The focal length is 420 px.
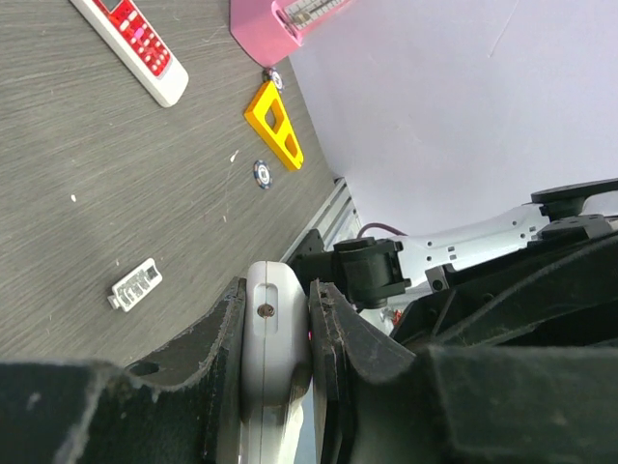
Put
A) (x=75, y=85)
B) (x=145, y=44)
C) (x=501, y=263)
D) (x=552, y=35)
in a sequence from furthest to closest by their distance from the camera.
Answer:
(x=552, y=35) > (x=145, y=44) > (x=75, y=85) > (x=501, y=263)

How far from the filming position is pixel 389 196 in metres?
0.834

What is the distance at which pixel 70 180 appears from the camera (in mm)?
315

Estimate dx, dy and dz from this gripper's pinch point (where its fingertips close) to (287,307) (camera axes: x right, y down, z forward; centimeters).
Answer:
(0.3, 0.4, -2.6)

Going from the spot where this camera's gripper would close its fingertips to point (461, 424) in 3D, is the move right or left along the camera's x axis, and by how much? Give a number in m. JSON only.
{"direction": "right", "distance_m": 0.022}

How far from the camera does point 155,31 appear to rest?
0.433m

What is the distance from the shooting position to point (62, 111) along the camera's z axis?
31.9 centimetres

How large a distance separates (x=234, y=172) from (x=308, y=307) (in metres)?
0.409

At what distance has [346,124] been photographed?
791 mm

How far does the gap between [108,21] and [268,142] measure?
0.272 meters

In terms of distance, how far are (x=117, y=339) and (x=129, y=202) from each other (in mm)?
118

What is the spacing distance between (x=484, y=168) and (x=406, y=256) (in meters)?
0.334

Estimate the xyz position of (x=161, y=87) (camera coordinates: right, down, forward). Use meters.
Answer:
(-0.145, -0.142, 0.404)

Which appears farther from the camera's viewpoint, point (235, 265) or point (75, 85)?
point (235, 265)

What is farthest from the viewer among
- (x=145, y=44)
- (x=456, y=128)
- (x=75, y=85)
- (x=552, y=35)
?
(x=456, y=128)

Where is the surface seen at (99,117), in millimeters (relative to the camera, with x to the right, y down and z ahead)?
(-180, -98, 350)

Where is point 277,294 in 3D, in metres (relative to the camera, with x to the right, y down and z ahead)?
(-0.010, 0.019, 0.126)

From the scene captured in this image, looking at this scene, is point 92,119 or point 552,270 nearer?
point 552,270

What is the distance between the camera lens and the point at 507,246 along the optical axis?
519mm

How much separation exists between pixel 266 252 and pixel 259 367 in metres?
0.435

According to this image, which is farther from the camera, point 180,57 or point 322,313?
point 180,57

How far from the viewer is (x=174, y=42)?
458mm

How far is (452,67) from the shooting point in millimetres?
694

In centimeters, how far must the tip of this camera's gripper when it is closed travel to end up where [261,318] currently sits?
3.1

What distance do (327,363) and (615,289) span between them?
0.141 meters

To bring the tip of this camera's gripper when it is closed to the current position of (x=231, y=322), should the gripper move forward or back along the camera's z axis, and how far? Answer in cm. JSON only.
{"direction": "back", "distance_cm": 4.9}

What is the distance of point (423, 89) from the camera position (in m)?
0.723
